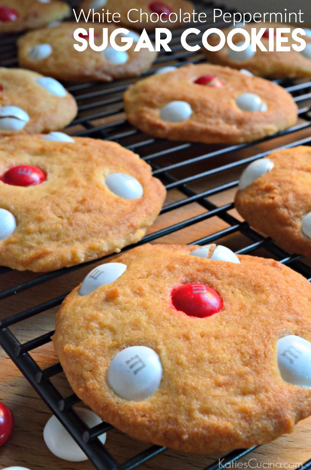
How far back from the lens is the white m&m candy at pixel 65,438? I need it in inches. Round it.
9 inches

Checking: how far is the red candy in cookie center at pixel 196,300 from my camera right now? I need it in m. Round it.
0.23 metres

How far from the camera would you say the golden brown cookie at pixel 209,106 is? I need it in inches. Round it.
13 inches

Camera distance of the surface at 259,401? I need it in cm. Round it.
21 centimetres

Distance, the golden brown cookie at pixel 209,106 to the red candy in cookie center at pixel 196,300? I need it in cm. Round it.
12 centimetres

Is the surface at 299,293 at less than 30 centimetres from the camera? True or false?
True

